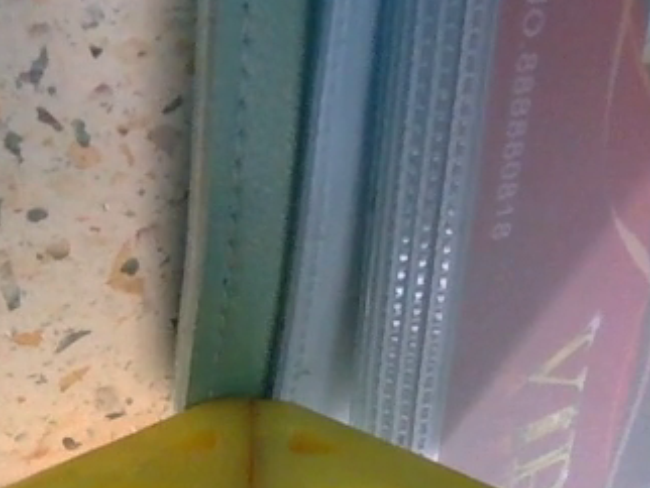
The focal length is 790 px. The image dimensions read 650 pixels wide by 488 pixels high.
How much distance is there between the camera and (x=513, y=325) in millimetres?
93

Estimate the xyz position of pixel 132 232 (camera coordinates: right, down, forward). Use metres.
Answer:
(-0.020, -0.001, 0.079)

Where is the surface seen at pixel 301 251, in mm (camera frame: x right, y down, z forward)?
(-3, 1, 83)

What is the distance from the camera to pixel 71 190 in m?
0.074

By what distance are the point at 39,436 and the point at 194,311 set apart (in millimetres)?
22

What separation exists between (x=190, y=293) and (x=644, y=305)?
59mm

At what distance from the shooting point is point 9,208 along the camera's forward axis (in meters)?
0.071

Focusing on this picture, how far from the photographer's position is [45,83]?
68mm

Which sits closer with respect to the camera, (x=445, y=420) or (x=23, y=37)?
(x=23, y=37)

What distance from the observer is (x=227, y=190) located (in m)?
0.078

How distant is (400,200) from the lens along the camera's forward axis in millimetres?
80

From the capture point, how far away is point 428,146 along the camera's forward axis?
77 mm

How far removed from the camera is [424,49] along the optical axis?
73 millimetres
